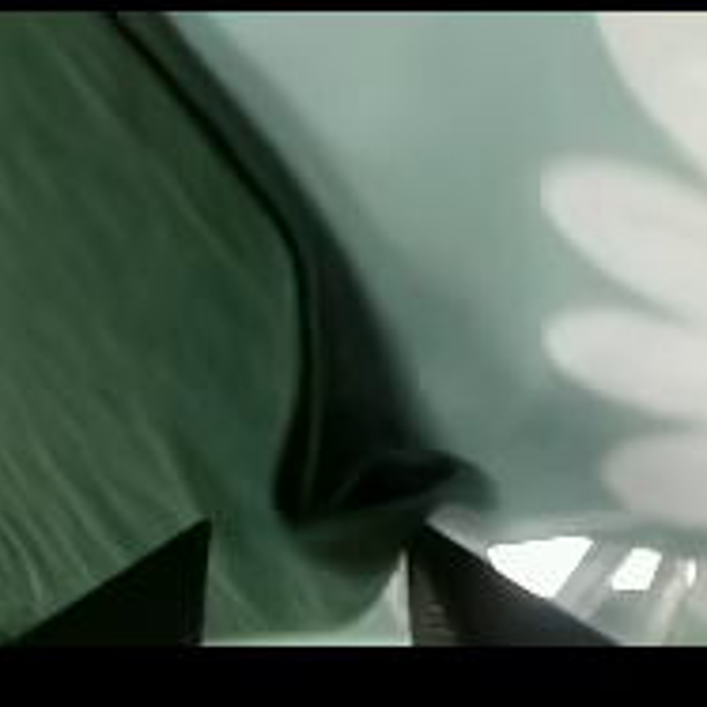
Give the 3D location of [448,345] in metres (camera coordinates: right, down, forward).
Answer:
(0.014, -0.001, 0.132)

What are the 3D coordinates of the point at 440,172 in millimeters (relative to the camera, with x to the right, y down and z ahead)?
(11, -24, 116)

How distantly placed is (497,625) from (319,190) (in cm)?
7.5

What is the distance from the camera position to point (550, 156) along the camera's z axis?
0.105 m

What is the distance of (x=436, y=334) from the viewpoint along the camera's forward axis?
0.131m

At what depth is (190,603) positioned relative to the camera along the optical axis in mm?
164

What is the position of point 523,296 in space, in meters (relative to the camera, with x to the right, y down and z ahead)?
(0.023, -0.008, 0.119)

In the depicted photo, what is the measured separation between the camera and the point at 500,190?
11.2 centimetres

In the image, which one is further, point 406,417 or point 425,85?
point 406,417

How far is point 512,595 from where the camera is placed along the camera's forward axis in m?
0.151

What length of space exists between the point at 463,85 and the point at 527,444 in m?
0.055

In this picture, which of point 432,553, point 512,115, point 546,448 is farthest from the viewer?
point 432,553

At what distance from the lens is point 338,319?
0.472 ft

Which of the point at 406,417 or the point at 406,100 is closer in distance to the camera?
the point at 406,100

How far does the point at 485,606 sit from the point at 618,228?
0.072 metres

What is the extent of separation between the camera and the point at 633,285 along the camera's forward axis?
0.108 m

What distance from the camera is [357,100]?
0.386 feet

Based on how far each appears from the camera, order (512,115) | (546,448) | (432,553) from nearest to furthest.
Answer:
(512,115), (546,448), (432,553)

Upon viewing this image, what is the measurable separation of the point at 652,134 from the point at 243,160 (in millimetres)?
62

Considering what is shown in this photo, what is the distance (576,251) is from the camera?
11.0 cm

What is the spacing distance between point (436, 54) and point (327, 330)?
53 millimetres

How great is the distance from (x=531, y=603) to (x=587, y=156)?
7.9 centimetres
